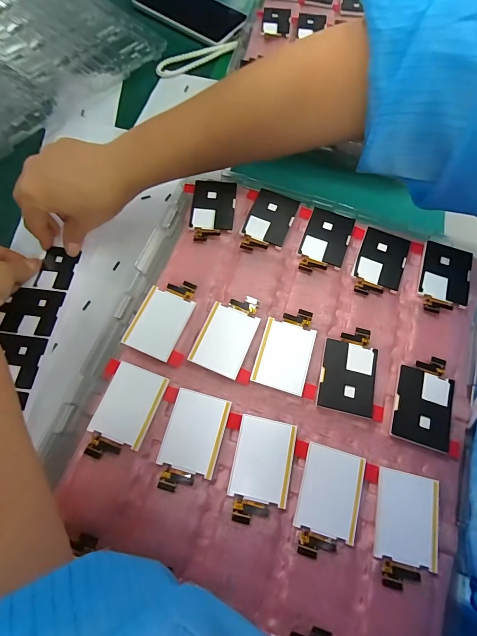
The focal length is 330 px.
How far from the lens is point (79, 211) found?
0.272 metres

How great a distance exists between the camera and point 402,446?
210mm

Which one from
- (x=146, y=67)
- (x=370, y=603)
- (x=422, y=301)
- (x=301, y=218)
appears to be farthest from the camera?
(x=146, y=67)

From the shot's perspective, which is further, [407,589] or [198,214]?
[198,214]

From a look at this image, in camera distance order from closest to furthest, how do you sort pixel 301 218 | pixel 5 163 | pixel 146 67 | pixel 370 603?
1. pixel 370 603
2. pixel 301 218
3. pixel 5 163
4. pixel 146 67

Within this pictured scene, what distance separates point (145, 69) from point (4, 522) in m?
0.484

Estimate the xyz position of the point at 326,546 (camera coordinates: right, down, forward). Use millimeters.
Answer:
(49, 128, 188)

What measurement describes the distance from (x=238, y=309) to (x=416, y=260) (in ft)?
0.479

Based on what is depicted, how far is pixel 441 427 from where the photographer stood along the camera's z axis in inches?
8.23

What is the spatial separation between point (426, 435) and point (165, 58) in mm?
499

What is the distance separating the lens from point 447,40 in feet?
0.566

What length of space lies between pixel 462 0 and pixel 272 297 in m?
0.188

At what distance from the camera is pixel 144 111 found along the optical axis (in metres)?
0.408

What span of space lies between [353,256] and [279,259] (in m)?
0.058

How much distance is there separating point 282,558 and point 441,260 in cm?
23.1

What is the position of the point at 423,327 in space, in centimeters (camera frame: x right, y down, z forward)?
(13.2, 0.6, 23.9)

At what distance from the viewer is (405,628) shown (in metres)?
0.175

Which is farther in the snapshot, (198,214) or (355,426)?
(198,214)

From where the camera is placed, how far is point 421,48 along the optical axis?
0.179 meters

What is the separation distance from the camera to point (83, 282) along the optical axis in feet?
1.059

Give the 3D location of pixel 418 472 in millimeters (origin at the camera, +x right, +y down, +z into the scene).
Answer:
(110, 95, 205)

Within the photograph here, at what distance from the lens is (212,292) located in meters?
0.243

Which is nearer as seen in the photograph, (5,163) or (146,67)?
(5,163)
